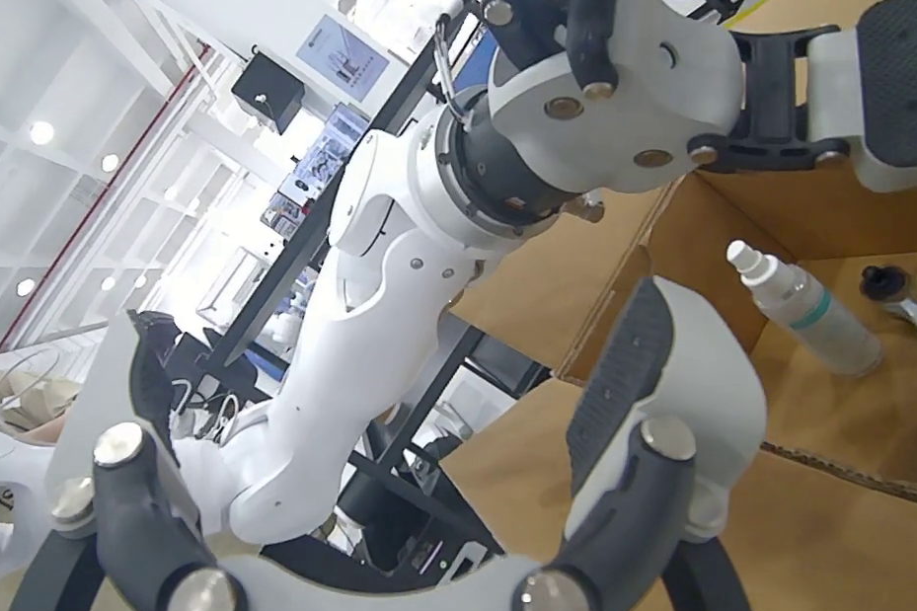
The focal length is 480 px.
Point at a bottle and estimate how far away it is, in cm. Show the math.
Position in the image: (802, 322)
Opposite edges: (781, 327), (822, 284)
Apparent span = sqrt((822 - 781)**2 + (327 - 284)**2) = 59 px
Actual span ~ 3.9 cm
Distance from the camera = focal length * actual span / apparent span = 480 * 3.9 / 59 = 31.7 cm
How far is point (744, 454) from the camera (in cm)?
7.5
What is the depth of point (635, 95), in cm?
13.5
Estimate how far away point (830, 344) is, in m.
0.32
